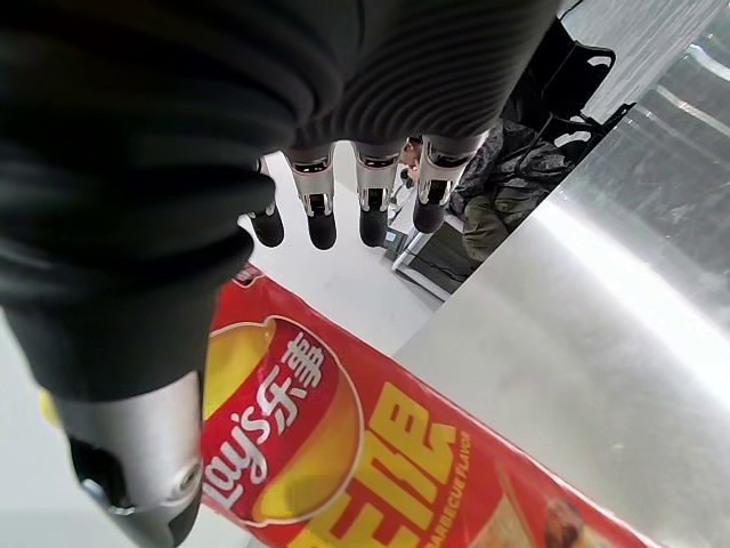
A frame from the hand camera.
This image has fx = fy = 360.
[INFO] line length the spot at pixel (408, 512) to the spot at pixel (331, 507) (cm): 3
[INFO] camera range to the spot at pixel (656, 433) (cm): 21
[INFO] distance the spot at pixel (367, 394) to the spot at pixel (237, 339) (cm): 5
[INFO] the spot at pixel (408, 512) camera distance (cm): 12
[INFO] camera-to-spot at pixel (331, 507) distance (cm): 12
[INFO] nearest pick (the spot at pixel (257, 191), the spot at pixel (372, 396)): spot at pixel (257, 191)
